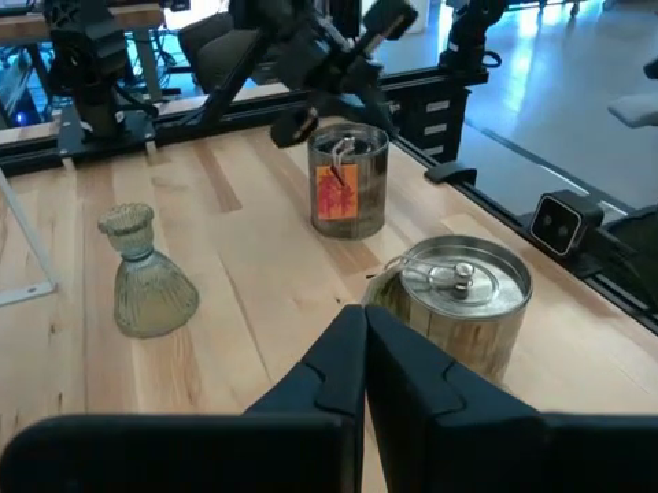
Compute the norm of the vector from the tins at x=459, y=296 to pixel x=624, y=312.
200 mm
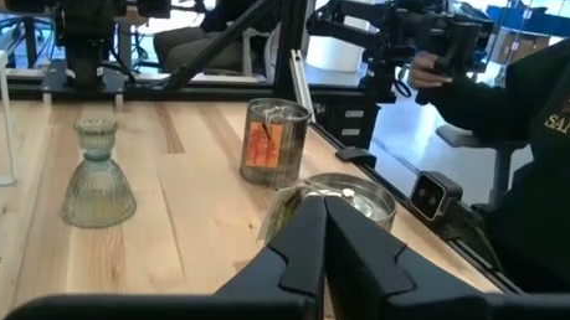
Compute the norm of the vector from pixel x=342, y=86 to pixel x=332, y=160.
373 mm
